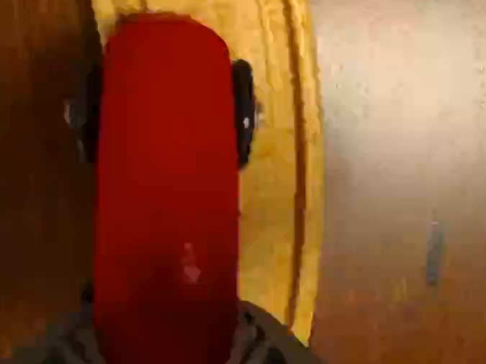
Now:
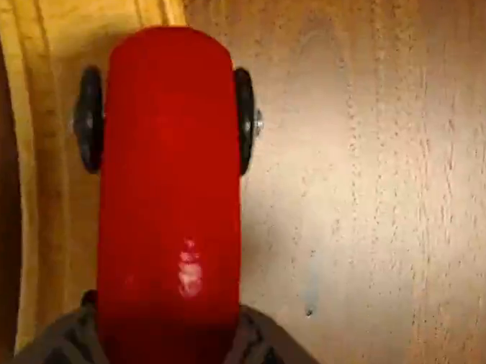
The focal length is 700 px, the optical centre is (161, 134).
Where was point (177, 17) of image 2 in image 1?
out of view
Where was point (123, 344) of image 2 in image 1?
on the gripper
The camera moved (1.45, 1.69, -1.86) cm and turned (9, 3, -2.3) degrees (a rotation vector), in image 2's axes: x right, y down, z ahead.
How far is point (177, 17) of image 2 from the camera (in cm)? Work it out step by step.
In image 1: out of view, so can't triangulate
Depth ≈ 15.1 cm
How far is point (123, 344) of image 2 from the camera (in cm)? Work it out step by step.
In image 1: it moves with the camera, so can't triangulate
Depth ≈ 11.0 cm
